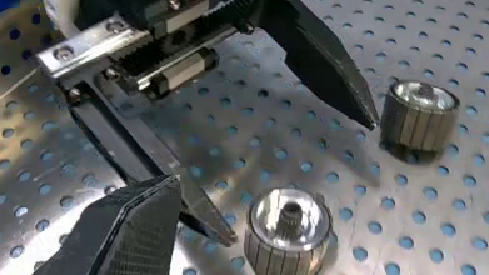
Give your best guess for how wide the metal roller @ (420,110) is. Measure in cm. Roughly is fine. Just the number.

3

